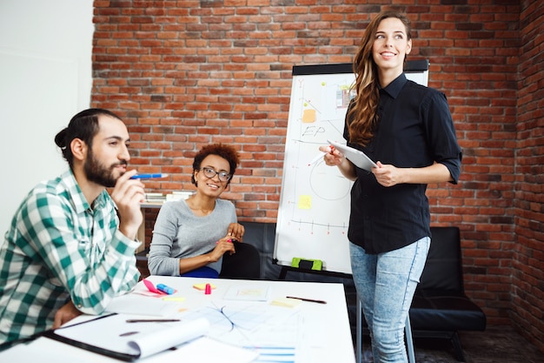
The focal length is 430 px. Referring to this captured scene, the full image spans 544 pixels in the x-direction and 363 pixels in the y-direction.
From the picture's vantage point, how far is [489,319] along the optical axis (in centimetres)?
337

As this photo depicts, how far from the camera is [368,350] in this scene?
2842 millimetres

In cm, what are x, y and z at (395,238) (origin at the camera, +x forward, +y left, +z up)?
(154, -45, -21)

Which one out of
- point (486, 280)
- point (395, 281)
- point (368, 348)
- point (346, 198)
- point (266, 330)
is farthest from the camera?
point (486, 280)

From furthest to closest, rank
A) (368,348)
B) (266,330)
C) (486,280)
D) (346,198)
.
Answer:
(486,280) > (368,348) > (346,198) > (266,330)

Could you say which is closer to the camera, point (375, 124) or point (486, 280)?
point (375, 124)

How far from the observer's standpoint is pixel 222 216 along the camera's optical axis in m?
2.25

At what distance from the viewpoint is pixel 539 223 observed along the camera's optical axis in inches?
116

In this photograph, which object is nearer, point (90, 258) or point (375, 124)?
point (90, 258)

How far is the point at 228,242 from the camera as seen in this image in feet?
6.66

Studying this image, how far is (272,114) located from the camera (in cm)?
355

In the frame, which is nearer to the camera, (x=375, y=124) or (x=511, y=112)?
(x=375, y=124)

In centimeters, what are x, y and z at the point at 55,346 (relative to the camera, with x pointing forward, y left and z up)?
(95, 48, -37)

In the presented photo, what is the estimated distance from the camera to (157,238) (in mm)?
2057

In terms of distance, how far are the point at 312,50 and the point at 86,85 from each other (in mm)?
1958

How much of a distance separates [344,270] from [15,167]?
9.28 feet

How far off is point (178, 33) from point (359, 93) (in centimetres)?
239

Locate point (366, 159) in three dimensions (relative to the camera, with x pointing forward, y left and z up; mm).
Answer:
(1482, -328, 76)

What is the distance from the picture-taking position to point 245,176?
141 inches

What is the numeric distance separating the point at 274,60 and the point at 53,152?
79.1 inches

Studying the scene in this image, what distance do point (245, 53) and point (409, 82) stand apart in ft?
7.07

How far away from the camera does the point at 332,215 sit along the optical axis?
228 cm

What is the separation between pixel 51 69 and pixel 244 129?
169 cm
